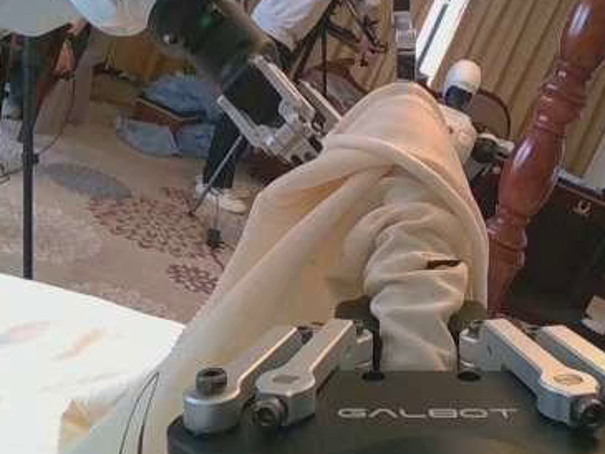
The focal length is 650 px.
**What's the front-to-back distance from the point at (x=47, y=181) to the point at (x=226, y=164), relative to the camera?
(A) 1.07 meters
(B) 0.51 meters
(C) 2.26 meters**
B

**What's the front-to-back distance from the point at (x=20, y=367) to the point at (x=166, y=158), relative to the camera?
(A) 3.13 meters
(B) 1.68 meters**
A

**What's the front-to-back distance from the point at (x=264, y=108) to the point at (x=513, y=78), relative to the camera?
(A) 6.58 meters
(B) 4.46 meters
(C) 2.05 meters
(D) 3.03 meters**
B

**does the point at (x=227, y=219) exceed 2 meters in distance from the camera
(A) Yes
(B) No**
A

